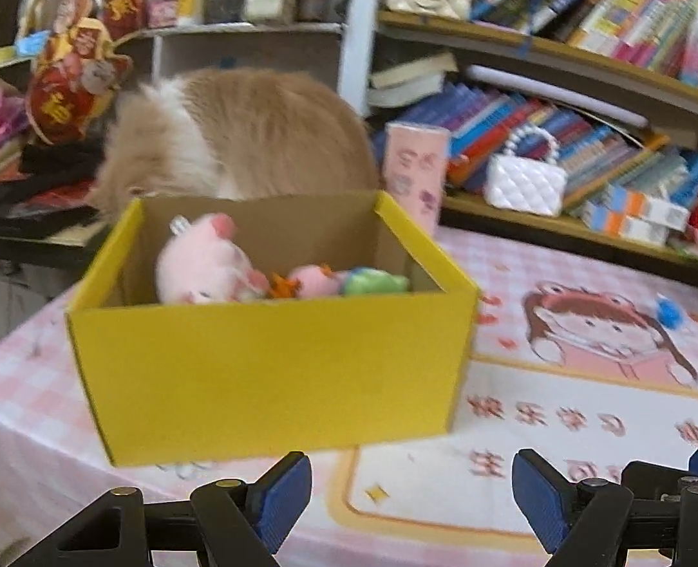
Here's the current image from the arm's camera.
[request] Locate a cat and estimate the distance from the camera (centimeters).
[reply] (246, 132), 53.6 cm
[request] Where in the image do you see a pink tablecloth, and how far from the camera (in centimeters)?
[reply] (580, 455), 31.3 cm
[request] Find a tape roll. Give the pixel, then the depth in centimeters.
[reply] This image doesn't seem to have a tape roll in it.
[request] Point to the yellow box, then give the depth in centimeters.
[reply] (278, 363), 26.7 cm
